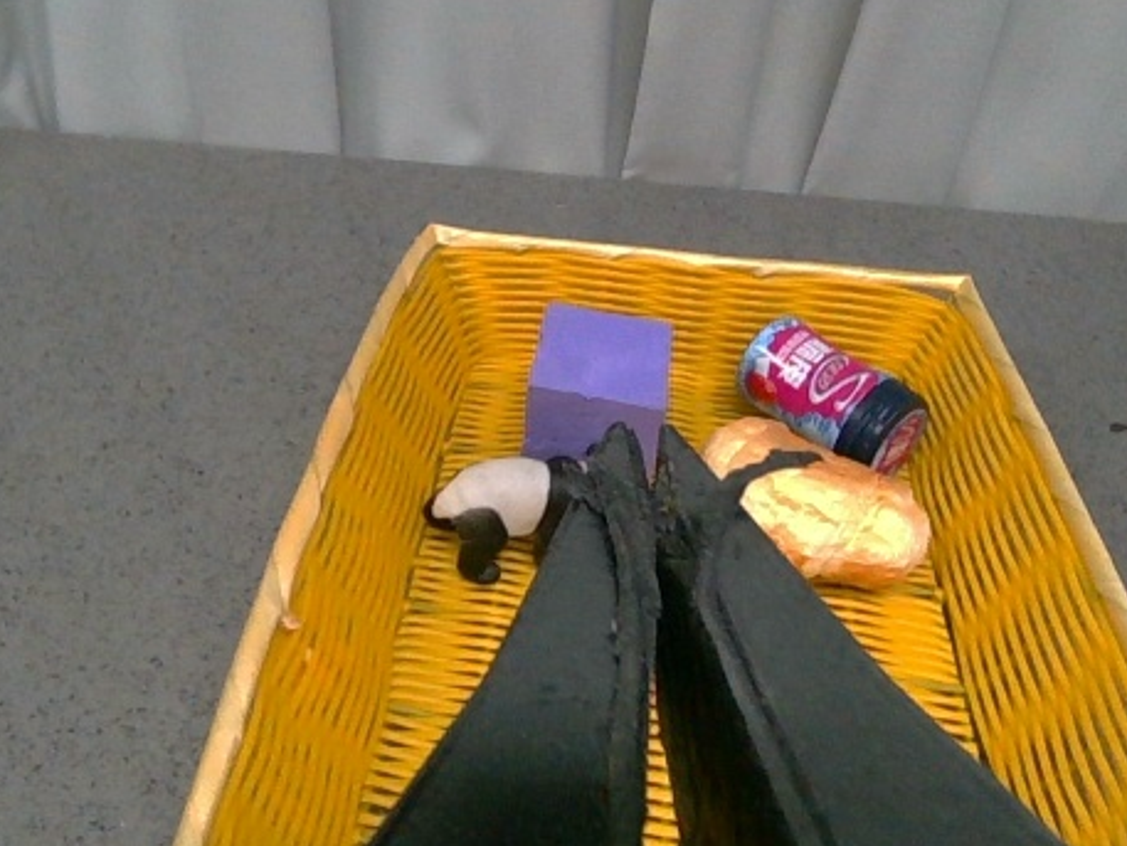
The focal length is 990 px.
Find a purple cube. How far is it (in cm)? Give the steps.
Pixel: (600, 378)
Opposite edges: (531, 377), (668, 396)
Apparent span = √((668 - 531)² + (396 - 377)²) = 138 px
True span ≈ 5.7 cm
Depth = focal length · true span / apparent span = 990 · 5.7 / 138 = 40.9 cm
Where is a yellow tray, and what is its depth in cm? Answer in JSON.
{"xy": [344, 489], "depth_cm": 37.6}
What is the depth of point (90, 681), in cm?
36.3
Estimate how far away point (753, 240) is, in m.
0.640
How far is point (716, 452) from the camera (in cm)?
41.8
